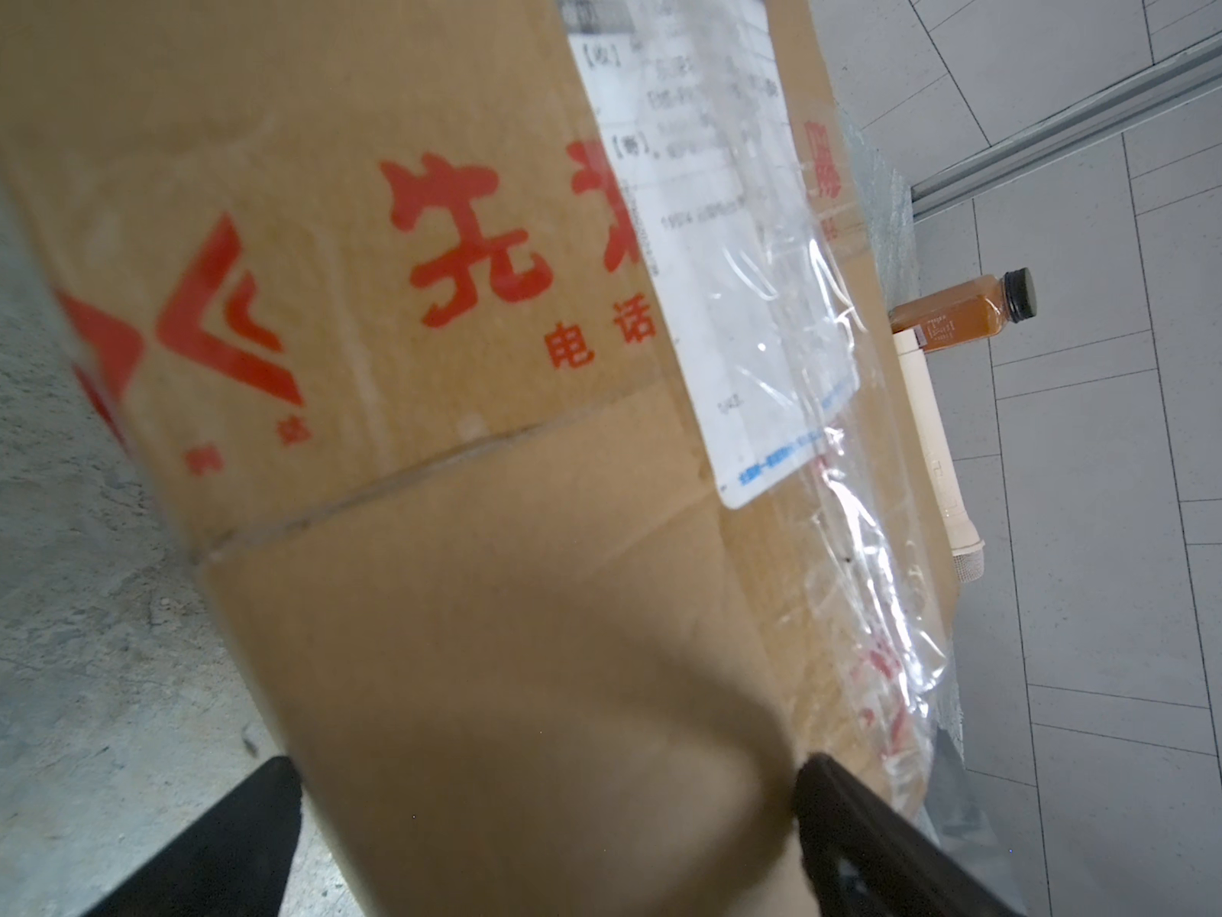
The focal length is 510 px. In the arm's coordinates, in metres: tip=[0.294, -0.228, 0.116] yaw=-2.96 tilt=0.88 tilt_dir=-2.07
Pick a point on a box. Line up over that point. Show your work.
Box: at (547, 654)
Going straight down, the gripper lands at: (541, 785)
Offset right in the picture ~ -0.011 m
Offset up in the picture ~ 0.024 m
Picture right, in the arm's axes = (cos(yaw), sin(yaw)) = (cos(-2.96), sin(-2.96)) = (-0.984, -0.181)
Picture up, in the arm's axes = (-sin(yaw), cos(yaw)) = (0.181, -0.984)
Move = offset right * picture right + offset up * picture up = -0.011 * (-0.984, -0.181) + 0.024 * (0.181, -0.984) = (0.015, -0.022) m
New position = tip + move = (0.294, -0.228) + (0.015, -0.022) = (0.309, -0.250) m
Distance to move = sqrt(0.015**2 + (-0.022)**2) = 0.027 m
Lined up to begin with (within 0.02 m)? 0.027 >= 0.02, so no
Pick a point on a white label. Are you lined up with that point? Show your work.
White label: at (680, 183)
Going straight down, the gripper lands at: (541, 785)
Offset right in the picture ~ 0.014 m
Offset up in the picture ~ 0.106 m
Picture right, in the arm's axes = (cos(yaw), sin(yaw)) = (cos(-2.96), sin(-2.96)) = (-0.984, -0.181)
Picture up, in the arm's axes = (-sin(yaw), cos(yaw)) = (0.181, -0.984)
Move = offset right * picture right + offset up * picture up = 0.014 * (-0.984, -0.181) + 0.106 * (0.181, -0.984) = (0.005, -0.107) m
New position = tip + move = (0.294, -0.228) + (0.005, -0.107) = (0.299, -0.335) m
Distance to move = sqrt(0.005**2 + (-0.107)**2) = 0.107 m
Lined up (within 0.02 m)? 0.107 >= 0.02, so no
